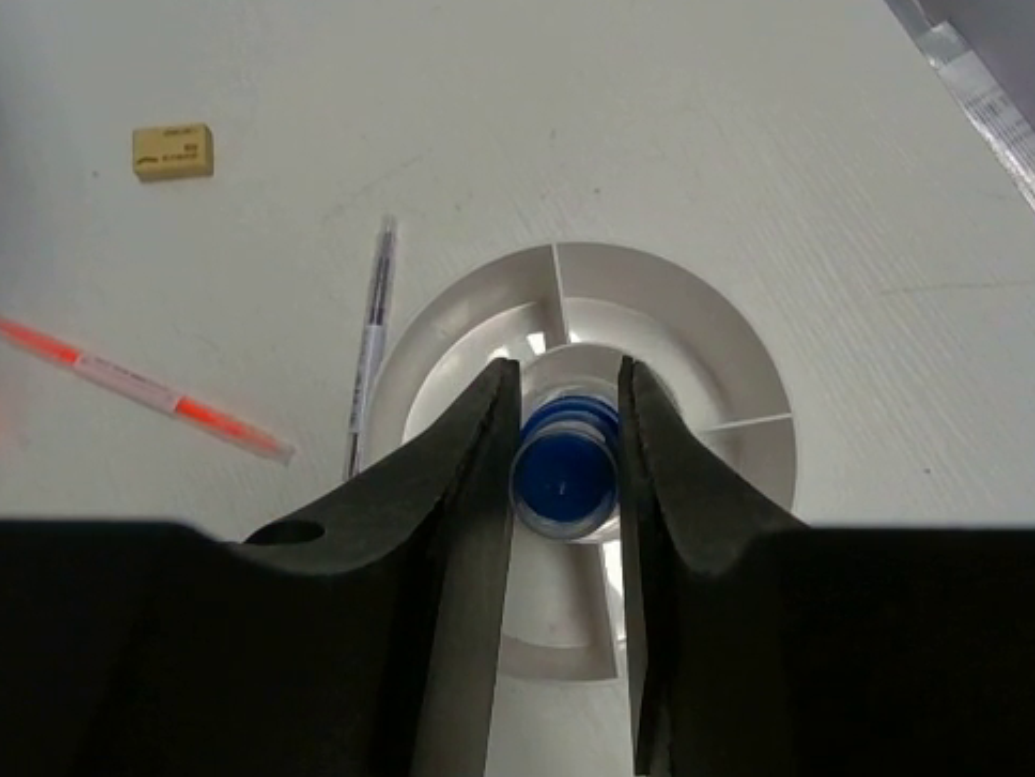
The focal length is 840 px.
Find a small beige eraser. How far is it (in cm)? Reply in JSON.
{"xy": [170, 153], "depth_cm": 38.4}
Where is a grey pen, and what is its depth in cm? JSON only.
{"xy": [379, 292], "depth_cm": 38.5}
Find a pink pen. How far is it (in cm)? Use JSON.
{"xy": [52, 349], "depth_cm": 36.2}
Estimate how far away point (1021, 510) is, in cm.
38.4
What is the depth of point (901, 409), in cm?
39.3
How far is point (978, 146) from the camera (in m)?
0.438
